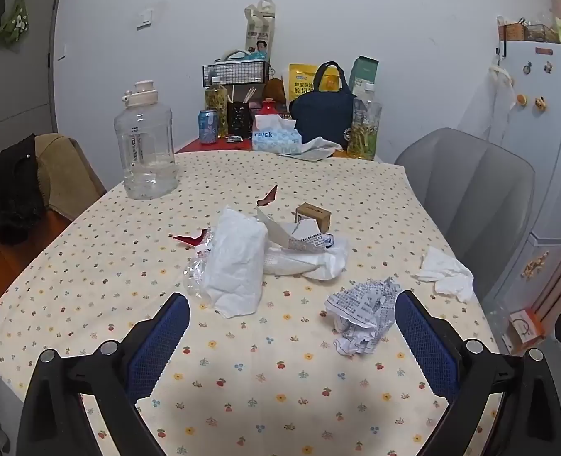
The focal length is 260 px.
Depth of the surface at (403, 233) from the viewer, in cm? Somewhere near 38.5 centimeters.
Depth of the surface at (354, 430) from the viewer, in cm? Somewhere near 14.6 centimeters.
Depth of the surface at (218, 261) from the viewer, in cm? Somewhere near 24.5 centimeters.
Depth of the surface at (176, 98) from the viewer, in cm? Somewhere near 103.3 centimeters.
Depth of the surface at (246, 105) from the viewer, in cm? Somewhere near 90.4 centimeters.
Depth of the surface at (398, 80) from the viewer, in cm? Somewhere near 91.5 centimeters.
